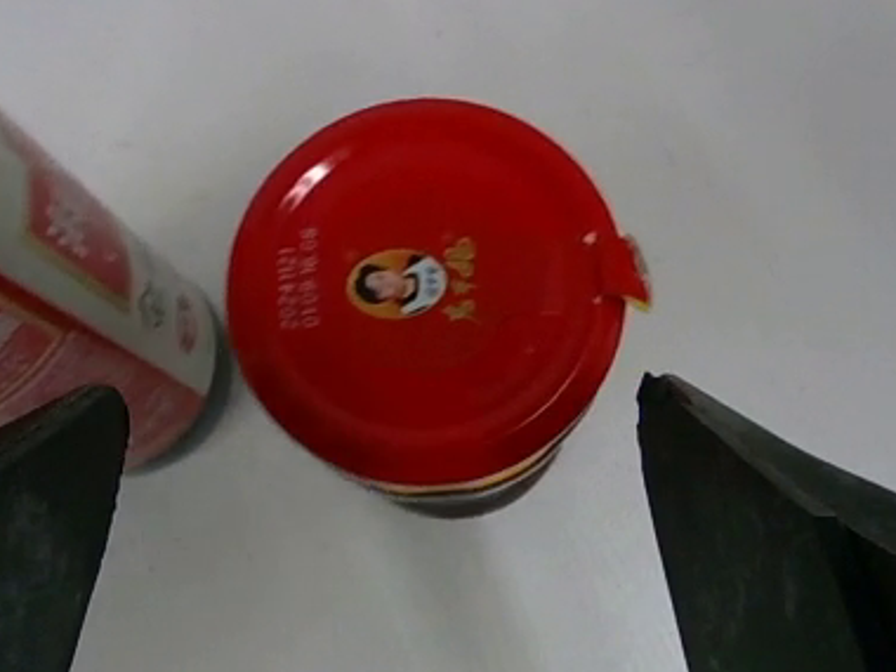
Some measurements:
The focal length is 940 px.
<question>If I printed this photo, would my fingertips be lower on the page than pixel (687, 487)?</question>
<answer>No.</answer>
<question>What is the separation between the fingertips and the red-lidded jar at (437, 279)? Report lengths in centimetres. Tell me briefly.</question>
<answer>Distance is 2.1 cm.</answer>
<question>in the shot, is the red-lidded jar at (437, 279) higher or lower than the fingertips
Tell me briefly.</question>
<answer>The red-lidded jar at (437, 279) is higher in the shot.</answer>
